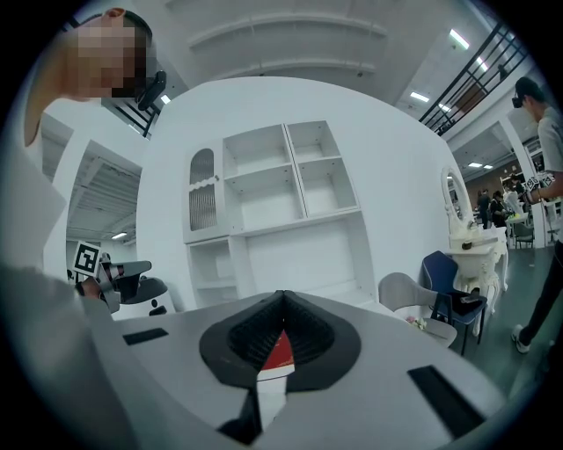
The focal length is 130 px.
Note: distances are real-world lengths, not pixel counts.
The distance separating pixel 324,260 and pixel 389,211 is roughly 64.6 cm.
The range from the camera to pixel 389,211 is 86.6 cm.
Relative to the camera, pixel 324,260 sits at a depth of 85.1 cm.
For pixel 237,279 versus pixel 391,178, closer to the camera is pixel 237,279.
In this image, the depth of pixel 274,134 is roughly 80.8 cm.
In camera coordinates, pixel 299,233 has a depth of 88.2 cm.
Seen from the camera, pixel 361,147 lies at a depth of 93.9 cm.
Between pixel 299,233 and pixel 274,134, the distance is 70.2 cm.
